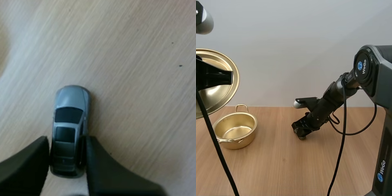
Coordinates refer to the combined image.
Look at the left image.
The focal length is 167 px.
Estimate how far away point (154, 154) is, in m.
0.115
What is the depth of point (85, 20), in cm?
14.3
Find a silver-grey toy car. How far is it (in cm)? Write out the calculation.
Position in the image: (70, 117)
Edge pixels: (66, 176), (74, 85)
Size in the image = √((74 − 66)² + (176 − 85)²) = 91 px
Physical size ≈ 6.2 cm
Distance from the camera = focal length × physical size ÷ size in the image = 167 × 6.2 ÷ 91 = 11.4 cm
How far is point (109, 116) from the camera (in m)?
0.127
